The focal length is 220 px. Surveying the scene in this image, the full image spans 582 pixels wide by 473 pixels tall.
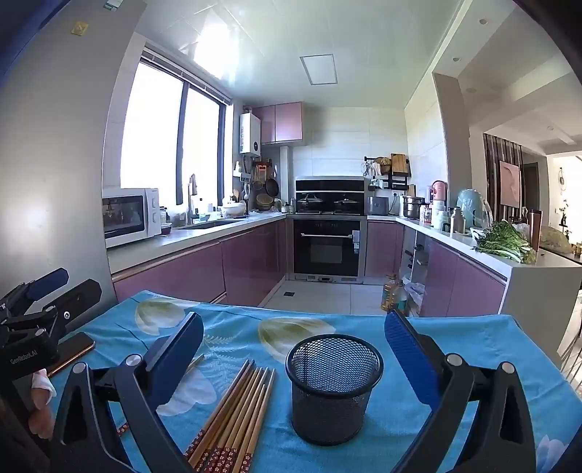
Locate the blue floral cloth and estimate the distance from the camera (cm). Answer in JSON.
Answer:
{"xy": [399, 429], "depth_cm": 16.9}

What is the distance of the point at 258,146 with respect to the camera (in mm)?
2625

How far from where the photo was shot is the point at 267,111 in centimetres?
256.8

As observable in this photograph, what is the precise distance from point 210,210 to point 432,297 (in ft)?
6.316

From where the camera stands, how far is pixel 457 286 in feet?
2.703

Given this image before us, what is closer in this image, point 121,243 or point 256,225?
point 121,243

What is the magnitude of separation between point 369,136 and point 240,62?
1.900 metres

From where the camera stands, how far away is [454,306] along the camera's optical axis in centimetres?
83.7

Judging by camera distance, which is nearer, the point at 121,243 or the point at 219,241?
the point at 121,243

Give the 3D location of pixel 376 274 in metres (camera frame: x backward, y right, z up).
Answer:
(-2.419, 0.952, -0.256)

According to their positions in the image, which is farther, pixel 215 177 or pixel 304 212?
pixel 304 212

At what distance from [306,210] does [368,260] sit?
0.933 meters

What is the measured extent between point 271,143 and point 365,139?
4.160ft

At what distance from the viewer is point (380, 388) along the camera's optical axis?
241 mm

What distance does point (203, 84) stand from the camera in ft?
5.284

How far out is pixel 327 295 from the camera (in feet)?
7.309

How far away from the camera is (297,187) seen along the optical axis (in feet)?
9.388

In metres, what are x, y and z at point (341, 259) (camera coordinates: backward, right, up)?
(-2.490, 0.549, -0.085)
